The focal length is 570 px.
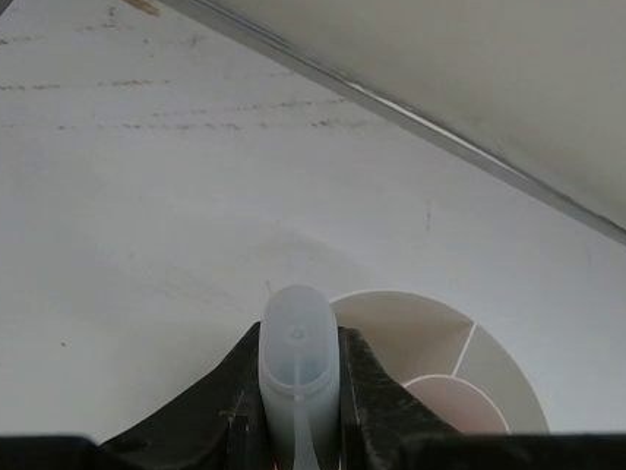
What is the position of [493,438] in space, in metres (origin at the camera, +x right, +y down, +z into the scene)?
(0.011, 0.012, 0.034)

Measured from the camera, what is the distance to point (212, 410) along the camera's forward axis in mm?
89

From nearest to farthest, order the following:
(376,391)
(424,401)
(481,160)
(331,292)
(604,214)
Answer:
(376,391) < (424,401) < (331,292) < (481,160) < (604,214)

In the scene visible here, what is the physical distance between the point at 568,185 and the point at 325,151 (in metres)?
0.22

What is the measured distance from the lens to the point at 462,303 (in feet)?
1.25

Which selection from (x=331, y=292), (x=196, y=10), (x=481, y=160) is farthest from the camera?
(x=481, y=160)

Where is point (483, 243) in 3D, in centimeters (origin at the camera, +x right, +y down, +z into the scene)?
(12.3, 0.7, 41.0)

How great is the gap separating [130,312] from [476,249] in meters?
0.24

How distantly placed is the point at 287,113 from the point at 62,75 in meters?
0.14

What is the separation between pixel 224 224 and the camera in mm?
342

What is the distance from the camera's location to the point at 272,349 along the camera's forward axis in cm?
10.7

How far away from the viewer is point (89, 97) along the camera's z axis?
346mm

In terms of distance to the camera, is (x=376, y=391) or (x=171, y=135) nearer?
(x=376, y=391)

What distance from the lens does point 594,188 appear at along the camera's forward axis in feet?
1.53

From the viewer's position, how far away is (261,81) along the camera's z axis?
1.305 ft

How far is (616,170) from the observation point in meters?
0.44

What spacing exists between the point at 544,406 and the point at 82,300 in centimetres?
29.4

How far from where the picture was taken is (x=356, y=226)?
376mm

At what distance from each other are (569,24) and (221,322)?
0.28 meters

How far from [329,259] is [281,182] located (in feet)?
0.19

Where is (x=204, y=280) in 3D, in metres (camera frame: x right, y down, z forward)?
(-0.061, 0.026, 0.323)

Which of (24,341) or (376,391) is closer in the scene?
(376,391)
